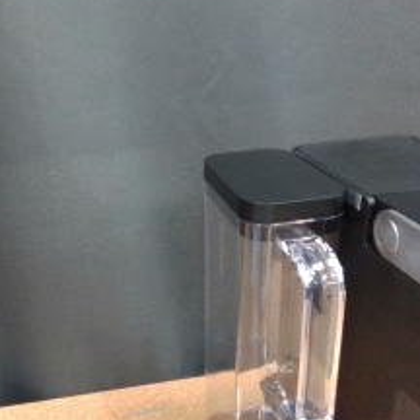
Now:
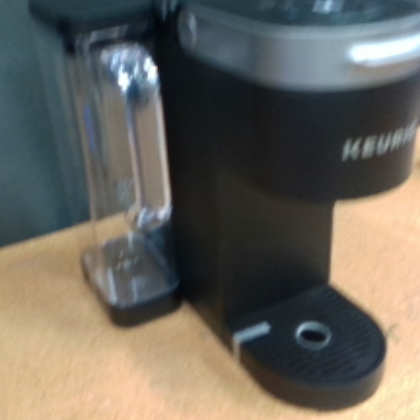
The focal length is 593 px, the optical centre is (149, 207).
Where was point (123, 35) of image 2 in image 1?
[308, 222]
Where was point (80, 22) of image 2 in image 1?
[264, 209]
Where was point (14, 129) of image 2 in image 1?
[156, 270]
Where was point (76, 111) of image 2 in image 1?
[242, 293]
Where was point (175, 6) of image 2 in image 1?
[372, 206]
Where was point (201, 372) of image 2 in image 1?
out of view
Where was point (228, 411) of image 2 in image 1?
out of view
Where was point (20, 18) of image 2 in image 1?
[182, 165]
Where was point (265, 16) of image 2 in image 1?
out of view
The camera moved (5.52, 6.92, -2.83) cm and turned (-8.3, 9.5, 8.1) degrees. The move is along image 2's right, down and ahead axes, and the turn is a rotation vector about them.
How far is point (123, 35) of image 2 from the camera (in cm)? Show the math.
Match in image 1: (308, 222)
Lens distortion: small
Without the rotation = (308, 222) rotated by (8.3, -9.5, -8.1) degrees = (202, 121)
Shift in y = 121 - 35 = 86 px
Pixels from centre = 121 - 207 = -86 px
Depth = (focal length * move down - pixels from centre * move ahead) / shift = (593 * 6.92 - (-86) * (-2.83)) / 86 = (4103.56 - 243.38) / 86 = 3860.18 / 86 = 44.9 cm
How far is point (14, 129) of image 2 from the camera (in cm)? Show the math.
Match in image 1: (156, 270)
Lens distortion: small
Without the rotation = (156, 270) rotated by (8.3, -9.5, -8.1) degrees = (60, 190)
Shift in y = 190 - 129 = 61 px
Pixels from centre = 190 - 207 = -17 px
Depth = (focal length * move down - pixels from centre * move ahead) / shift = (593 * 6.92 - (-17) * (-2.83)) / 61 = (4103.56 - 48.11) / 61 = 4055.45 / 61 = 66.5 cm
